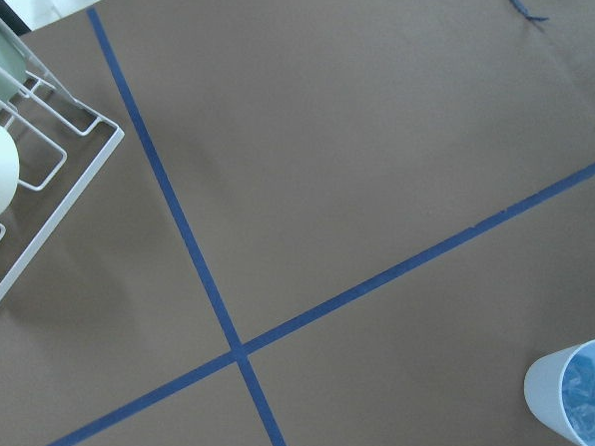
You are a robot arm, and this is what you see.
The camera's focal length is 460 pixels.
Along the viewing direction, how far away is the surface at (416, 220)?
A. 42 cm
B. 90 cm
A. 42 cm

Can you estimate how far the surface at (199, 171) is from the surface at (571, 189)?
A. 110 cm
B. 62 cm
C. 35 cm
C. 35 cm

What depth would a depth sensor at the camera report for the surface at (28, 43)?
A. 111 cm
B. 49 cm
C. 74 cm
B. 49 cm

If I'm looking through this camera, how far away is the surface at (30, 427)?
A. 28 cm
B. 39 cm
B. 39 cm

